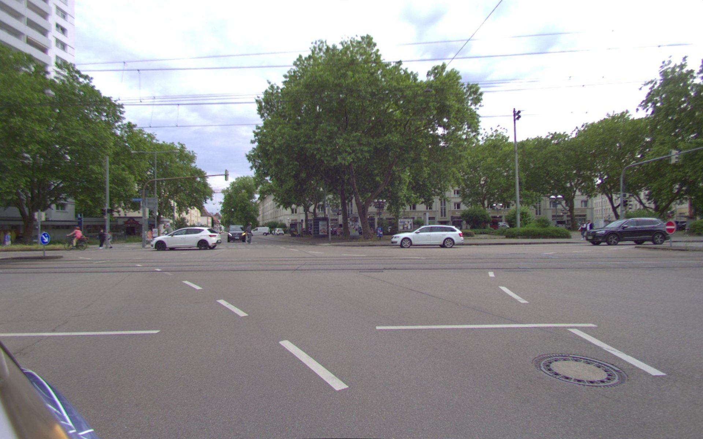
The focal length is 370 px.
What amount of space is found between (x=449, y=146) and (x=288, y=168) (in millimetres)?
13677

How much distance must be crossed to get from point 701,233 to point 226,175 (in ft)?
136

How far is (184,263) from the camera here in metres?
15.0

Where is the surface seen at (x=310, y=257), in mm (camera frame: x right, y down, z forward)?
(-1633, 1753, 16775)

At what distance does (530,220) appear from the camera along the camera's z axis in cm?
3876

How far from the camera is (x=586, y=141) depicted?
62.2m

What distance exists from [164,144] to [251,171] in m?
38.2

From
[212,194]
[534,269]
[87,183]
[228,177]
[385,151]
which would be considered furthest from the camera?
[212,194]

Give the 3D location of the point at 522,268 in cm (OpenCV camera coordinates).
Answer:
(511, 142, 1056)

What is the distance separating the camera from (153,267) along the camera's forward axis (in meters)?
13.4

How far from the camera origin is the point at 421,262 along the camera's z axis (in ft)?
42.7

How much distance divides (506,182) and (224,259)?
5173 centimetres

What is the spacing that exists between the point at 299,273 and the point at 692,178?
53097 mm

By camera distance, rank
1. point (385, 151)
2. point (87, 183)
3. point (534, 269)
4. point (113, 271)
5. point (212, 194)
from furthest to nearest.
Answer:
point (212, 194), point (87, 183), point (385, 151), point (113, 271), point (534, 269)

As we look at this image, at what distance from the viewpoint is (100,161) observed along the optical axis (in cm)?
4244

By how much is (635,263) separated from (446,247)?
40.1ft

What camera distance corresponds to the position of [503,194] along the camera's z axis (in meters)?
59.5

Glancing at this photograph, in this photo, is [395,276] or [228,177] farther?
[228,177]

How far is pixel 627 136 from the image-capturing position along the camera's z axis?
53.2 metres

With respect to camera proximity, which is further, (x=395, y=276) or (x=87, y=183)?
(x=87, y=183)

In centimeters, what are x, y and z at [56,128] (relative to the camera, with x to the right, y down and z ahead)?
(-3447, -1037, 4345)

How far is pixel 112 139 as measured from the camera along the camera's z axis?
44.2 meters

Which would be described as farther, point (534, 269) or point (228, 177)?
point (228, 177)
